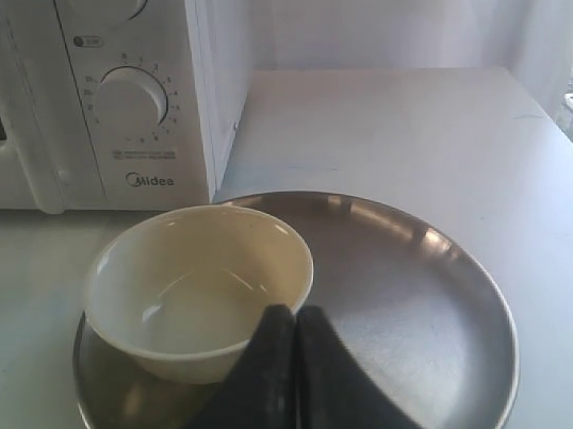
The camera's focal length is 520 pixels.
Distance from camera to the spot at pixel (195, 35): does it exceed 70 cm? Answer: no
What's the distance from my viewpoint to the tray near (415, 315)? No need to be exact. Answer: 34 cm
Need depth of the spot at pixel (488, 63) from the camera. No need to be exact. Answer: 74 cm
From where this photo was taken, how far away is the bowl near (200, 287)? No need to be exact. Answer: 36 cm
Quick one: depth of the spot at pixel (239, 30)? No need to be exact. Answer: 56 cm
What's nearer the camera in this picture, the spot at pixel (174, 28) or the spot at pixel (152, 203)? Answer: the spot at pixel (174, 28)
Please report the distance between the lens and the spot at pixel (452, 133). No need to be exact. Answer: 57 cm
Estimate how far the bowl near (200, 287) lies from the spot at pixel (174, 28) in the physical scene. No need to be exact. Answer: 17 cm
